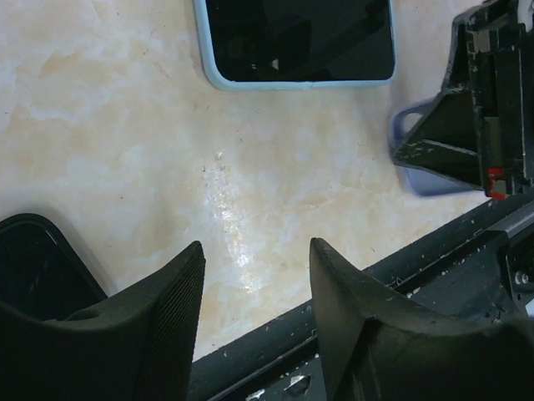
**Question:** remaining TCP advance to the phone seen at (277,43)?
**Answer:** approximately 13.5 cm

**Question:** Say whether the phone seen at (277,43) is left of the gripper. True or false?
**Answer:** false

